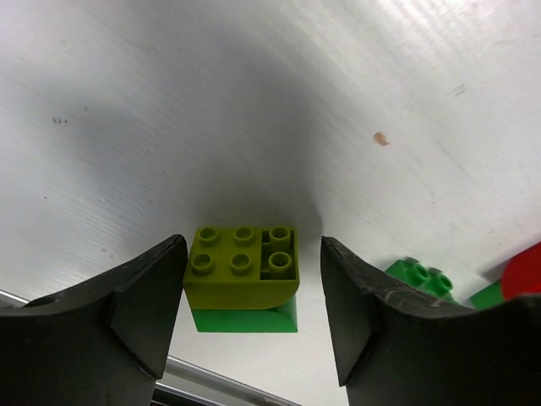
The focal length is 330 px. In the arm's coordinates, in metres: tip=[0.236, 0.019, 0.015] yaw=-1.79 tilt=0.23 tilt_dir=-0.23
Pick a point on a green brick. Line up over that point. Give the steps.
Green brick: at (245, 320)
Spot straight below the gripper: (252, 243)
Error right in the image: about -0.003 m
Error up in the image: about -0.025 m
Image right, in the arm's axes = (cos(yaw), sin(yaw)) = (cos(-1.79), sin(-1.79)) = (-0.217, -0.976)
Image up, in the arm's axes = (-sin(yaw), cos(yaw)) = (0.976, -0.217)
Move = error right * image right + error up * image up = -0.003 * (-0.217, -0.976) + (-0.025) * (0.976, -0.217) = (-0.024, 0.008) m
Target = tip + move = (0.236, 0.019) + (-0.024, 0.008) = (0.212, 0.027) m
Length of the move = sqrt((-0.024)^2 + 0.008^2) = 0.025 m
Lined up to begin with (within 0.02 m)? 0.025 >= 0.02, so no
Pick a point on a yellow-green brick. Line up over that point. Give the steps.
Yellow-green brick: at (243, 268)
Spot straight below the gripper: (252, 243)
Error right in the image: about -0.002 m
Error up in the image: about 0.007 m (measured parallel to the ground, though from here the point appears below the landing spot)
Image right, in the arm's axes = (cos(yaw), sin(yaw)) = (cos(-1.79), sin(-1.79)) = (-0.217, -0.976)
Image up, in the arm's axes = (-sin(yaw), cos(yaw)) = (0.976, -0.217)
Move = error right * image right + error up * image up = -0.002 * (-0.217, -0.976) + 0.007 * (0.976, -0.217) = (0.007, 0.000) m
Target = tip + move = (0.236, 0.019) + (0.007, 0.000) = (0.243, 0.019) m
Length of the move = sqrt(0.007^2 + 0.000^2) = 0.007 m
Lined up to begin with (within 0.02 m)? 0.007 < 0.02, so yes
